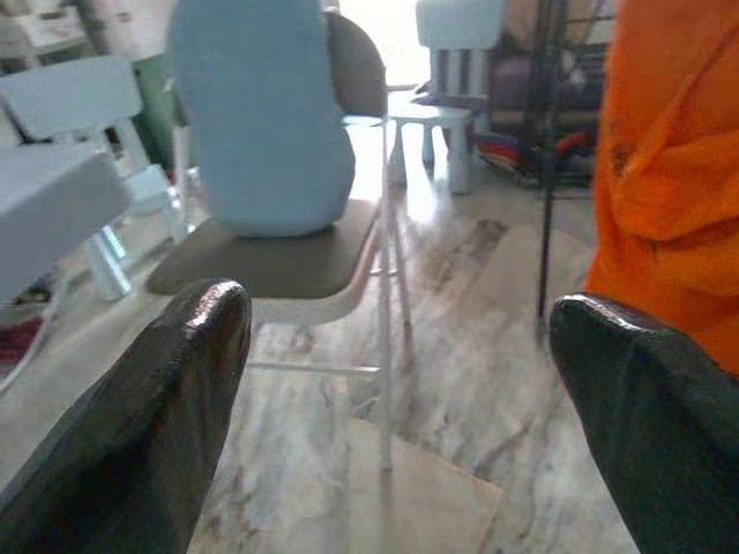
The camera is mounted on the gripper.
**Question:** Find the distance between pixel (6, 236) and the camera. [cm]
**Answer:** The depth is 26.4 cm.

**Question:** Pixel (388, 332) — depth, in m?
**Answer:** Somewhere near 0.820 m.

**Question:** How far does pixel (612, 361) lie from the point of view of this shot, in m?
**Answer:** The depth is 0.079 m.

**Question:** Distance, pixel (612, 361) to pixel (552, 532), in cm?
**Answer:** Looks like 81.8 cm.

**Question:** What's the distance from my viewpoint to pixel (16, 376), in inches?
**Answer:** The camera is 46.6 in from pixel (16, 376).

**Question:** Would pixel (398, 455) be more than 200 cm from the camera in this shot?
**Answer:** No.

